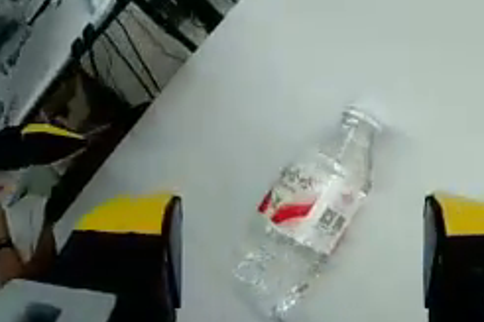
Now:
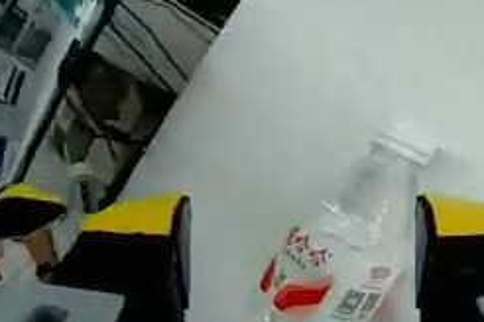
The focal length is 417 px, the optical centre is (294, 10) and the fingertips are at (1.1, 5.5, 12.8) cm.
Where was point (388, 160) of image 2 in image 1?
[356, 123]
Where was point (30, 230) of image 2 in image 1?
[48, 161]
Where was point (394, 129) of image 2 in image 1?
[359, 105]
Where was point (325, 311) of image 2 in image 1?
[309, 223]
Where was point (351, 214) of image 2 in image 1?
[329, 156]
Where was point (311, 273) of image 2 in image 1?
[300, 195]
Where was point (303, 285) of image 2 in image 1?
[295, 203]
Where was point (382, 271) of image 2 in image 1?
[348, 198]
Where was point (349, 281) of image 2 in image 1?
[326, 202]
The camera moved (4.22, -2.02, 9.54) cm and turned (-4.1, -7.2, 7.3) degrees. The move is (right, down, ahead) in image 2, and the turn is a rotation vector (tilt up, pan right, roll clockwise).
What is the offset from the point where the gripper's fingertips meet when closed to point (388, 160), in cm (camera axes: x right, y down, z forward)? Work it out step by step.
Match in image 1: (356, 123)
Lens distortion: large, but it mostly cancels out here
With the camera's turn undone = (356, 123) rotated by (4.1, 7.2, -7.3) degrees = (422, 82)
Shift in y = 82 - 160 = -78 px
Pixels from centre = 82 - 10 = 72 px
Depth = (focal length * move down - pixels from centre * move ahead) / shift = (417 * (-2.02) - 72 * 9.54) / (-78) = (-842.34 - 686.88) / (-78) = -1529.22 / (-78) = 19.6 cm
Right of the camera ~ 4.7 cm
Down from the camera ~ 7.5 cm
From the fingertips = (right, down, depth) - fingertips = (4.7, 7.5, 19.6) - (1.1, 5.5, 12.8) = (3.6, 2.0, 6.8) cm
Between the fingers? no
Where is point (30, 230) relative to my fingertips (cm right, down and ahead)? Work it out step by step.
Match in image 1: (48, 161)
Lens distortion: too large to triangulate
Depth by eye ~ 17.4 cm
Right of the camera ~ -14.9 cm
Down from the camera ~ 12.4 cm
From the fingertips = (right, down, depth) - fingertips = (-14.9, 12.4, 17.4) - (1.1, 5.5, 12.8) = (-16.0, 6.9, 4.6) cm
Between the fingers? no
